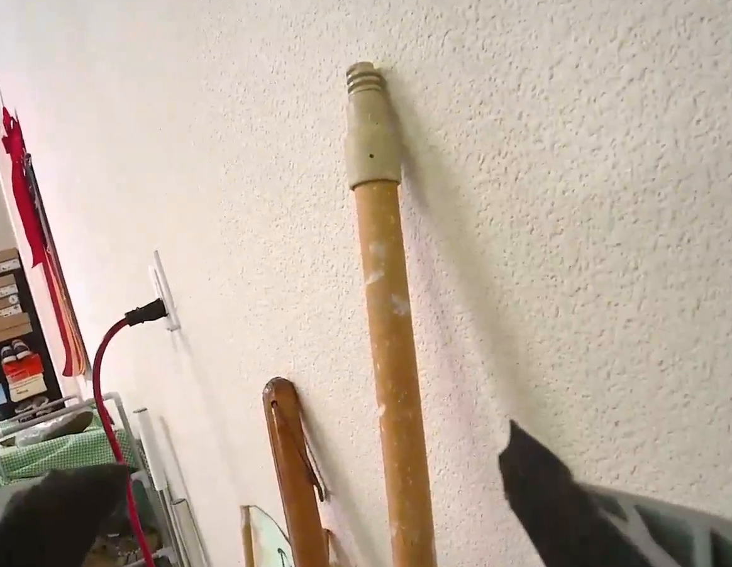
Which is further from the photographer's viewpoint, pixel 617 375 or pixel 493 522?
pixel 493 522

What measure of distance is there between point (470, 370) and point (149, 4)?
1.742 ft

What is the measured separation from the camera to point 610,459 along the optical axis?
290 millimetres

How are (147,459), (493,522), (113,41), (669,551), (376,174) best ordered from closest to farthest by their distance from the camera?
(669,551), (376,174), (493,522), (113,41), (147,459)

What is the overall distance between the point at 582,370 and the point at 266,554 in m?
0.60

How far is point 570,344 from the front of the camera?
0.965ft

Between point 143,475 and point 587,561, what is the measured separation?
1.27m

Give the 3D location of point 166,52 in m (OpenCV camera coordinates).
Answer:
(-0.205, -0.244, 0.619)

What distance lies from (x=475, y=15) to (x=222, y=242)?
1.309 feet

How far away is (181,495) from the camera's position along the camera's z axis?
1.14 meters

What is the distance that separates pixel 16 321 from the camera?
3272 millimetres

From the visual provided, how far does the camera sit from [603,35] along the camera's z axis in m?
0.24

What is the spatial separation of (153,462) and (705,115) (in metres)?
1.17

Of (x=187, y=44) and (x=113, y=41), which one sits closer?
(x=187, y=44)

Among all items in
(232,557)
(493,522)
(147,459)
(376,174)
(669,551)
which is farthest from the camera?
(147,459)

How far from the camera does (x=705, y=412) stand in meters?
0.24

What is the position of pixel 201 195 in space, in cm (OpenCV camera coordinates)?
(-17.3, -9.6, 64.1)

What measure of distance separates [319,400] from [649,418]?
312 millimetres

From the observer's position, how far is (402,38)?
335mm

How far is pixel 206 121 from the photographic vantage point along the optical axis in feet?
1.90

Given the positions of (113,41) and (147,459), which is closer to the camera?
(113,41)

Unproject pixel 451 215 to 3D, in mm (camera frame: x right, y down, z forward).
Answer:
(47, -38, 340)

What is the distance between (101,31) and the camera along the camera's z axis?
80.7cm
